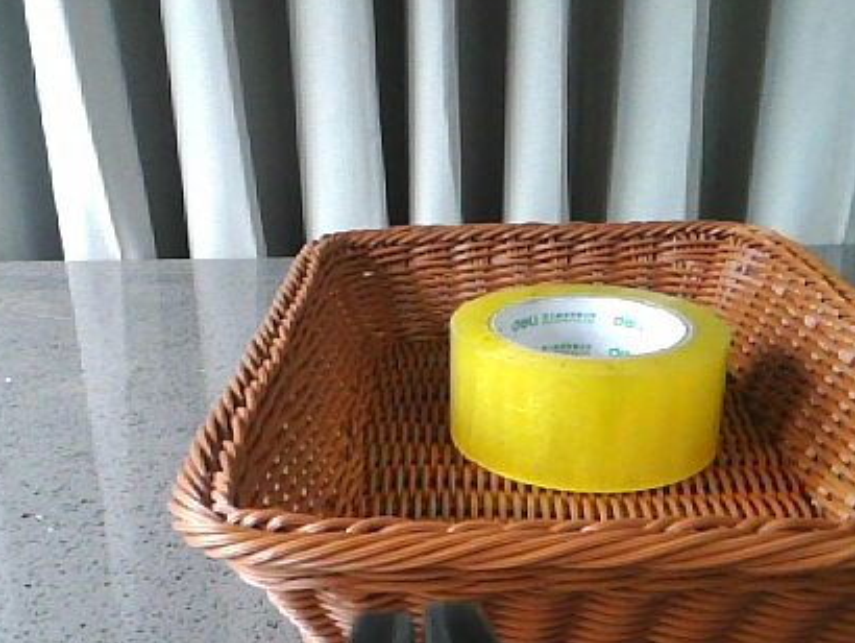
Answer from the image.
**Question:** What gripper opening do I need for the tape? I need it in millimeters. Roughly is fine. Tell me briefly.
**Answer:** Something like 106 millimeters.

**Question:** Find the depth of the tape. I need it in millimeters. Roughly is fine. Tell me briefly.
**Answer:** Estimated at 369 millimeters.

